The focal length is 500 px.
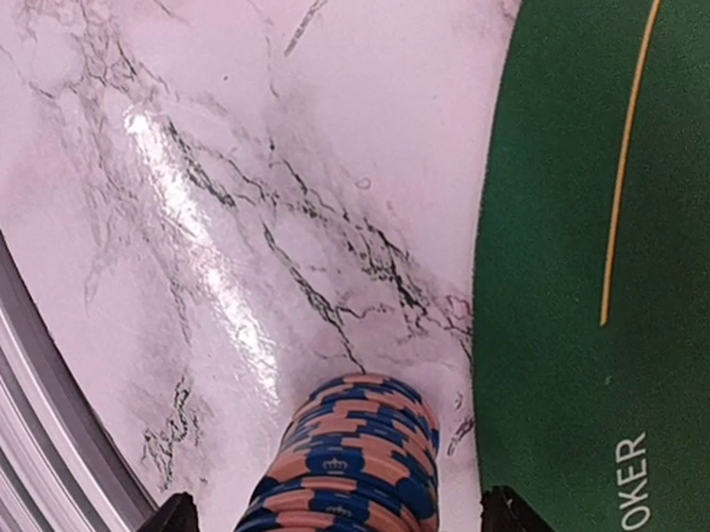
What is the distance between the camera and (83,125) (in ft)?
0.426

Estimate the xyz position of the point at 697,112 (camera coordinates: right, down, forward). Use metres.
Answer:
(0.100, -0.044, 0.117)

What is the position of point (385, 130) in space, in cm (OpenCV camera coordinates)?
(0.8, -3.5, 12.5)

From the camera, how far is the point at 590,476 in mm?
131

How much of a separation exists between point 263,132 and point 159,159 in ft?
0.101

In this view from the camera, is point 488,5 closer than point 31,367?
Yes

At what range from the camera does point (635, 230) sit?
0.400 feet

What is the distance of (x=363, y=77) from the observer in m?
0.124

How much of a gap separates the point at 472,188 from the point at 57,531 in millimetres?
193

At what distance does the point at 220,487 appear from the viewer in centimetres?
14.0

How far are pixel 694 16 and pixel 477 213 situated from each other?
94mm

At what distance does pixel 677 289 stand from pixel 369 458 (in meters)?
0.100

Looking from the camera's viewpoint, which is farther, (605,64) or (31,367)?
(31,367)

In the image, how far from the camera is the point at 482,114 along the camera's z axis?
0.403 ft

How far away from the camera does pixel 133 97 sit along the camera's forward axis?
0.420 ft

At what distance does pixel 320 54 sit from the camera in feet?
0.406

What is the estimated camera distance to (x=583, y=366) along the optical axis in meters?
0.127

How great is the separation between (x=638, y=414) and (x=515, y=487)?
4.3cm

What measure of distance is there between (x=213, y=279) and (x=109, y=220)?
37 mm

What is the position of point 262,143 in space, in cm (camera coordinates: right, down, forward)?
(-2.4, -3.2, 12.7)
